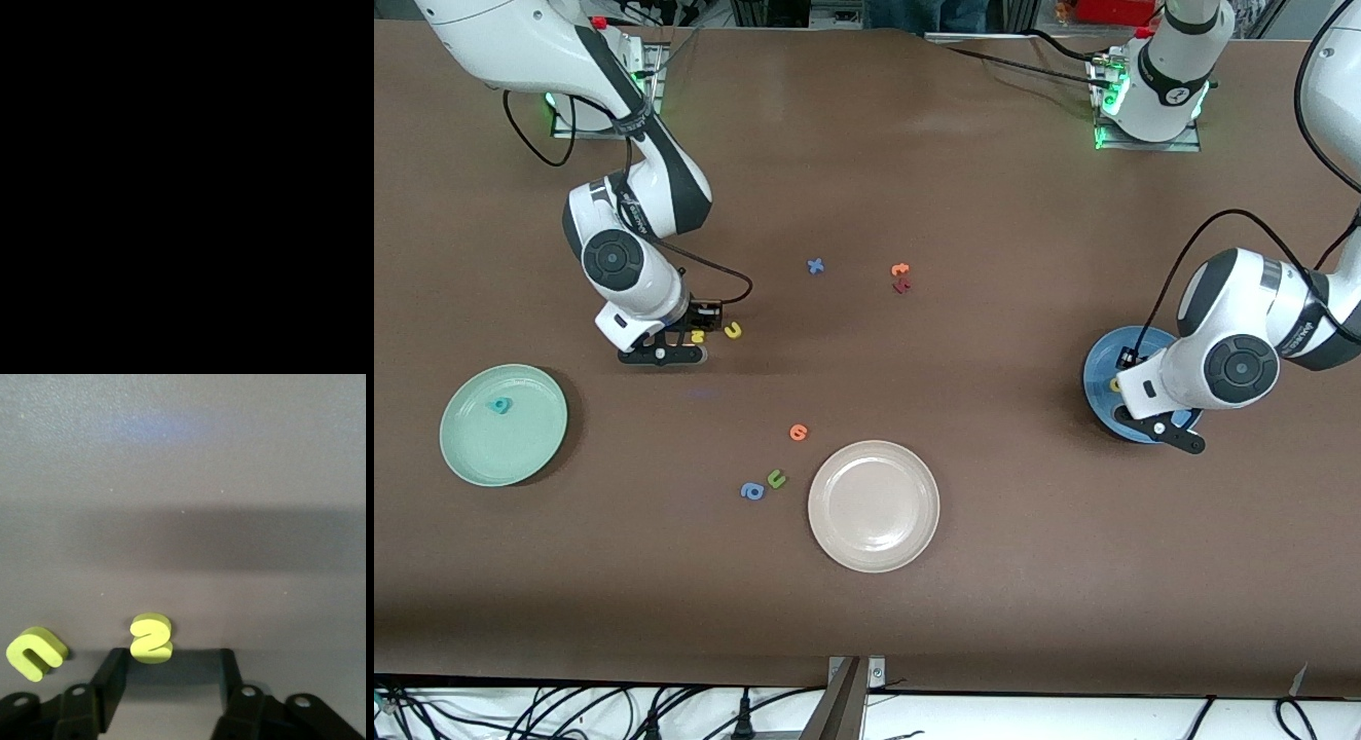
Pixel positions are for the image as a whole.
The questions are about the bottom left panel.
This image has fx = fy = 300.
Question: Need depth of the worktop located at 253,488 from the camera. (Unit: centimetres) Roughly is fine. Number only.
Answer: 13

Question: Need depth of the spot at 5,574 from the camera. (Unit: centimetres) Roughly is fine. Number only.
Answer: 14

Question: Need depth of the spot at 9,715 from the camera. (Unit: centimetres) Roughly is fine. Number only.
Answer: 10

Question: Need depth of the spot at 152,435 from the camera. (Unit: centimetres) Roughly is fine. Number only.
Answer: 12

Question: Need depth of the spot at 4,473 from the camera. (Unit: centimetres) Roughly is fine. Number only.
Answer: 13

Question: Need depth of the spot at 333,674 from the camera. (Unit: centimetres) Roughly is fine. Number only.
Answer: 16

